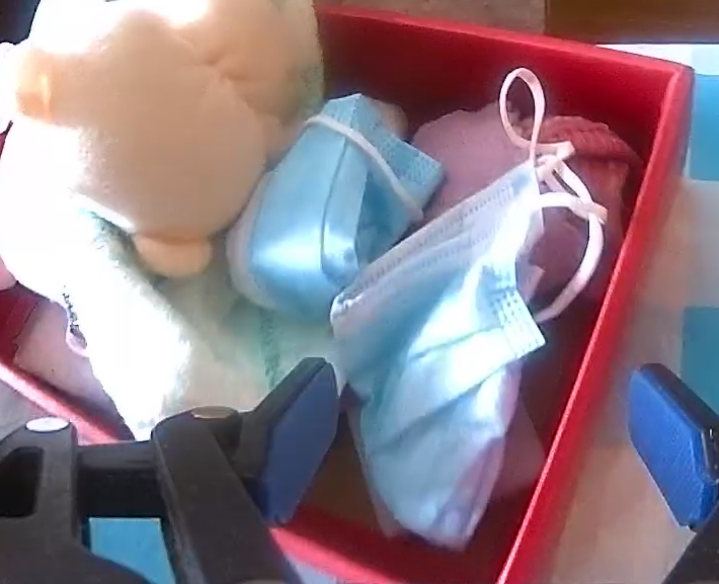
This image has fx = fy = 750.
Is pixel (676,268) nearer to the point the photo was taken from than pixel (416,324)?
Answer:
no
Would you say pixel (495,381) is behind pixel (365,484), depth-wise, from the camera's view?
Answer:
no
Camera distance of pixel (134,83)?
Answer:
211 mm
How long would a straight line from pixel (676,268) to pixel (495,381) be?
Answer:
104 mm
distance camera pixel (646,226)
Answer:
210 mm
Is the camera more than 400 mm away from pixel (172,302)?
Answer:
no
